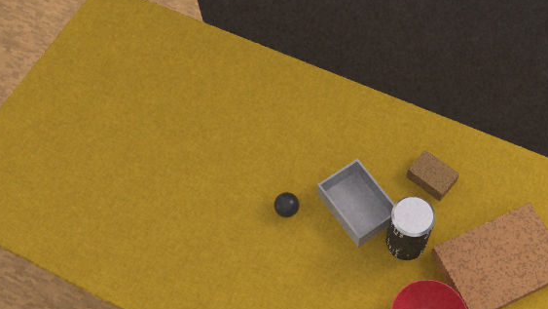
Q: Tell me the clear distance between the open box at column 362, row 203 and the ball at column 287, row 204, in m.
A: approx. 0.038 meters
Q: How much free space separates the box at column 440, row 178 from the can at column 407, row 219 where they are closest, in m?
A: approx. 0.062 meters
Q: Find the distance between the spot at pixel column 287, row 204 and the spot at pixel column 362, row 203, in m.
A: approx. 0.132 meters
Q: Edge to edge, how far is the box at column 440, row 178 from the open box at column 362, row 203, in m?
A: approx. 0.061 meters
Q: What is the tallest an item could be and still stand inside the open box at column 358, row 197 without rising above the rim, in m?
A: approx. 0.040 meters
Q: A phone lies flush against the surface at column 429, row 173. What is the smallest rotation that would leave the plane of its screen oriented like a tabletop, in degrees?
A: approx. 0 degrees
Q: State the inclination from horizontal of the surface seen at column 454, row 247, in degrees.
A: approx. 0 degrees
